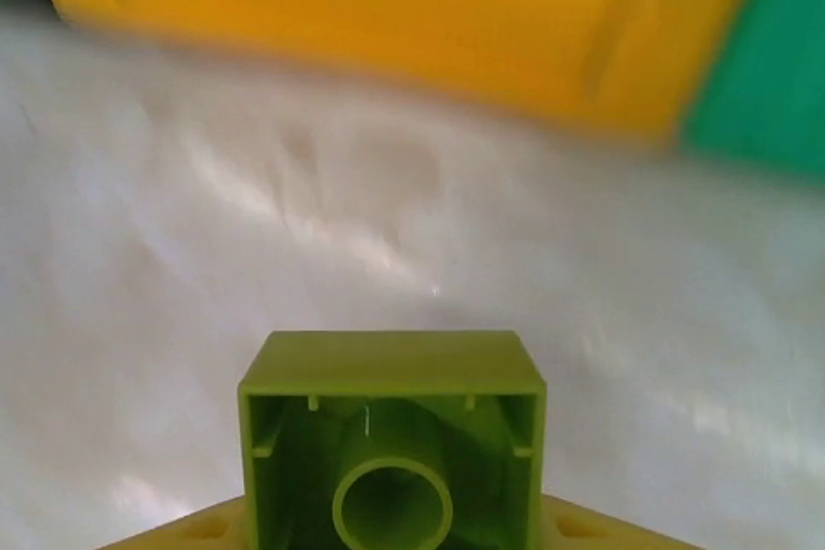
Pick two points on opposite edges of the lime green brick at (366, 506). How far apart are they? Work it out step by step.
Physical size ≈ 3.1 cm
Opposite edges: (249, 506), (537, 506)
Size in pixels = 537 - 249 = 288 px
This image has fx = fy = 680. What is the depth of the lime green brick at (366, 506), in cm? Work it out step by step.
Distance = focal length · physical size / size in pixels = 680 · 3.1 / 288 = 7.3 cm
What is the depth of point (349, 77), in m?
0.156
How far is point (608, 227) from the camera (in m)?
0.146
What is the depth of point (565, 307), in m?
0.148
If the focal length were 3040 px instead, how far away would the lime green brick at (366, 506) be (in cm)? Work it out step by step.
Distance = focal length · physical size / size in pixels = 3040 · 3.1 / 288 = 32.7 cm
